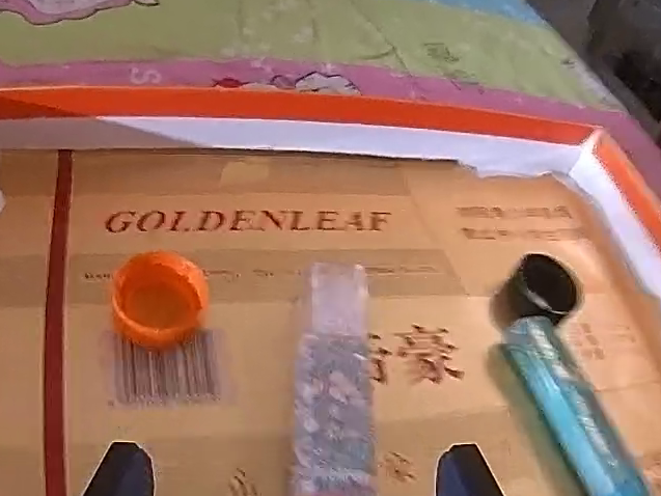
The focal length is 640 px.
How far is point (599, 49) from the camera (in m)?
1.579
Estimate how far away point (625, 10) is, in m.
1.451
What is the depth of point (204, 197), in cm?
25.0
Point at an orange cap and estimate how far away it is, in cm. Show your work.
Location: (158, 294)
Edge pixels: (111, 299), (208, 299)
Span in the image = 208 − 111 = 97 px
True span ≈ 3.0 cm
Depth = focal length × true span / span in the image = 640 × 3.0 / 97 = 19.8 cm
